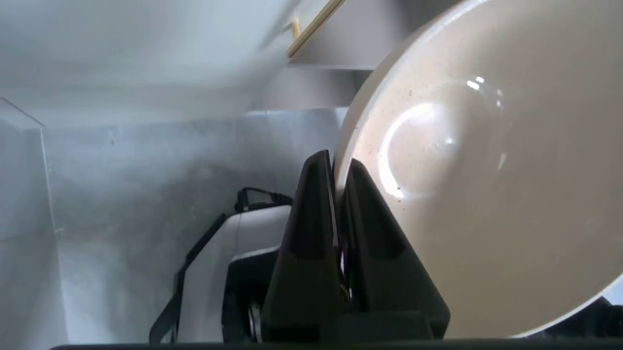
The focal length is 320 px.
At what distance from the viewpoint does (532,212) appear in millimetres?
162

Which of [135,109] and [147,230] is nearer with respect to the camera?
[135,109]

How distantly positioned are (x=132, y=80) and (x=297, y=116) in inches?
22.62

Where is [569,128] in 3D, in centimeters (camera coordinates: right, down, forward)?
(12.5, -2.4, 15.1)

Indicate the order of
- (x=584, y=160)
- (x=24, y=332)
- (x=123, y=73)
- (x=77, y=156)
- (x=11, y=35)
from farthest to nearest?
(x=77, y=156), (x=24, y=332), (x=123, y=73), (x=11, y=35), (x=584, y=160)

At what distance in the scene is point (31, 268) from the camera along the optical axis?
58.9 cm

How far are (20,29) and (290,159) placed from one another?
723mm

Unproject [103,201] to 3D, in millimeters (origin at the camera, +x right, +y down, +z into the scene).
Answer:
(-500, 55, 756)

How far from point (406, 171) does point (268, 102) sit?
0.700 metres

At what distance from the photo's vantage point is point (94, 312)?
2.522ft

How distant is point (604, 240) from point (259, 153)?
2.731 ft

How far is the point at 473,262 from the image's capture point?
164mm

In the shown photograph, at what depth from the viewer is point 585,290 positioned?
0.139 meters

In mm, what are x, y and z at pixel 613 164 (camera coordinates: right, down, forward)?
(138, -6, 142)

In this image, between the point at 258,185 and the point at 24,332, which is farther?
the point at 258,185

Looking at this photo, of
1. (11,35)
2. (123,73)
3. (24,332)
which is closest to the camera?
(11,35)

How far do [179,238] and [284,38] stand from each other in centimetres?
65.4

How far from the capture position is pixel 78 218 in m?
0.736

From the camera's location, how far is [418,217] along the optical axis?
171 mm

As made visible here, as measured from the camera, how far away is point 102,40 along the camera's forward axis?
305 mm

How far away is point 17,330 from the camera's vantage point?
52.3cm

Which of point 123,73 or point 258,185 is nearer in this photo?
point 123,73
